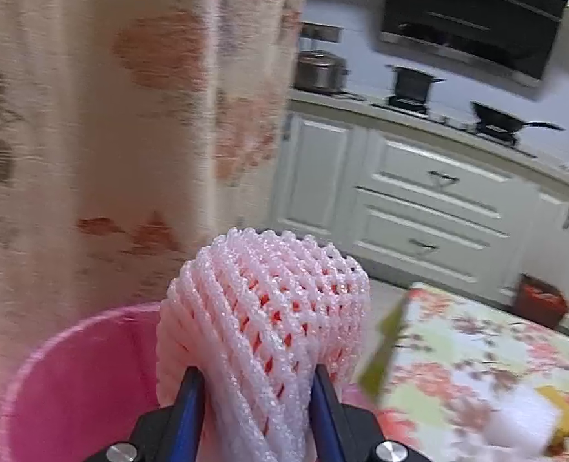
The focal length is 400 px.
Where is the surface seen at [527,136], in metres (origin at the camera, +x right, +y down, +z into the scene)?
(1.344, -0.558, 1.869)

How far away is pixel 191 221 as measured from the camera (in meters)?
0.349

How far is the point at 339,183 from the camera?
5.850 feet

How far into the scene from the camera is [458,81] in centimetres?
192.0

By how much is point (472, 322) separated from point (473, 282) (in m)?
1.332

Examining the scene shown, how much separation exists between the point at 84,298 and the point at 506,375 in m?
0.474

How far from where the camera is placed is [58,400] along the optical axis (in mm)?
249

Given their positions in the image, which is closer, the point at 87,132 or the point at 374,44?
the point at 87,132

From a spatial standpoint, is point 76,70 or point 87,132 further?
point 87,132

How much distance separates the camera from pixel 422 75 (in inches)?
67.65

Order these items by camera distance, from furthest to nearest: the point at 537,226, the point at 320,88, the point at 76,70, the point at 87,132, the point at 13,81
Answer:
the point at 320,88, the point at 537,226, the point at 87,132, the point at 76,70, the point at 13,81

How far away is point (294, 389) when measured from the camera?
0.339 feet

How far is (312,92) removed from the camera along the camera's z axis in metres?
1.809

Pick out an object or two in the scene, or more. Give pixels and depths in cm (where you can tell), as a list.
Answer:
- pink bin (53, 384): 24.4 cm
- pink-and-white foam fruit net (265, 320)

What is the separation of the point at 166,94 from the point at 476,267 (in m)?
1.721

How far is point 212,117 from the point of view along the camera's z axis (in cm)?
34.0

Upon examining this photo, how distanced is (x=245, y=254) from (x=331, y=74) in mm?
1820

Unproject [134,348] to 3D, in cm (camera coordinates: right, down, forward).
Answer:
(-12.7, 9.8, 31.1)
